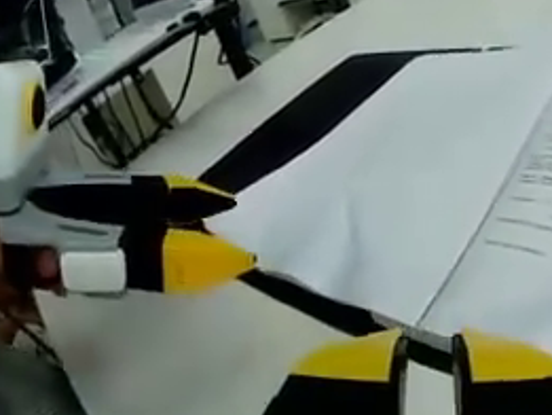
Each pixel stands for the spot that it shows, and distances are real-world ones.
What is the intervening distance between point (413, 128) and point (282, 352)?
0.638 feet

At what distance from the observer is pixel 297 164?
1.195 ft

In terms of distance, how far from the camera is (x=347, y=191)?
0.972 ft

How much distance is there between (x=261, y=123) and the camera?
476 millimetres

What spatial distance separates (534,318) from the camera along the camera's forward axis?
15.3 centimetres

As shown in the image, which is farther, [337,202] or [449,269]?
[337,202]

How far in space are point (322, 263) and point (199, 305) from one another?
3.54 inches

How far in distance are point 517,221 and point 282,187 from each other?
189mm

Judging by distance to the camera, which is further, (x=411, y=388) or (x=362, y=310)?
(x=362, y=310)

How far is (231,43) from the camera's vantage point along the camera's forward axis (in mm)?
719

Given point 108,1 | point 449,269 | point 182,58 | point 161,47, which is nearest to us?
point 449,269

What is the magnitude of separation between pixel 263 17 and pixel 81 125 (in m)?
2.30

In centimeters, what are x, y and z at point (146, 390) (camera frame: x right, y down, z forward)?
(-8.4, 10.8, 24.7)

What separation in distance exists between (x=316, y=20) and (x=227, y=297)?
3.32 metres

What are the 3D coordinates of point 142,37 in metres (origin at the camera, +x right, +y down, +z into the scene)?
(-0.189, -0.212, 0.548)

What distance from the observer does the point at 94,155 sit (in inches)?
69.52

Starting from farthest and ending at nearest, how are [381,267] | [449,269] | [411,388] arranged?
1. [381,267]
2. [449,269]
3. [411,388]

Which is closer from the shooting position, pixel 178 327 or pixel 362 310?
pixel 362 310

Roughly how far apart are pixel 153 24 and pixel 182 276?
1.543ft

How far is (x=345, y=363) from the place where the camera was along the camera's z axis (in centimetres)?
9.4

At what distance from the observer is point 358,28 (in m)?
0.63

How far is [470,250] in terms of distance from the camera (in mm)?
200

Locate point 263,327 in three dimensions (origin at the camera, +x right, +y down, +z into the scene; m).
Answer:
(-0.010, 0.066, 0.244)
